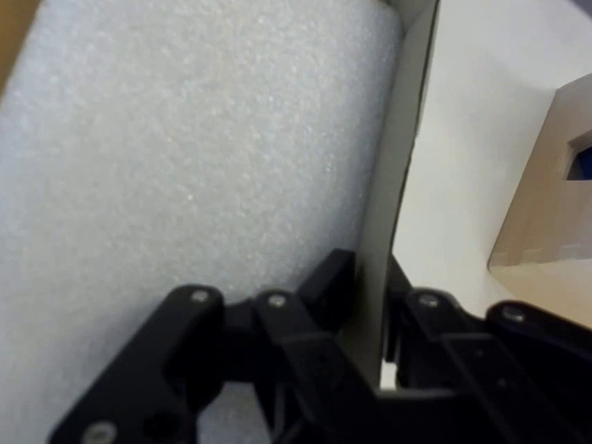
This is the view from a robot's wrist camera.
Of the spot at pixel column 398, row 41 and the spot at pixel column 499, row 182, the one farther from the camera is the spot at pixel column 499, row 182.
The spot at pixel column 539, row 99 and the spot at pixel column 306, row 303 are 25.8 centimeters apart.
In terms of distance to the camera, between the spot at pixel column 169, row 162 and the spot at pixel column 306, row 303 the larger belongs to the spot at pixel column 169, row 162.
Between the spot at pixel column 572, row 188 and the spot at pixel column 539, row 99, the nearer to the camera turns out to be the spot at pixel column 572, row 188.
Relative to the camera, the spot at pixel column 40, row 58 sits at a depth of 16.3 centimeters.
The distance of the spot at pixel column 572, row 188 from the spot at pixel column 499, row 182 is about 3.8 centimeters.
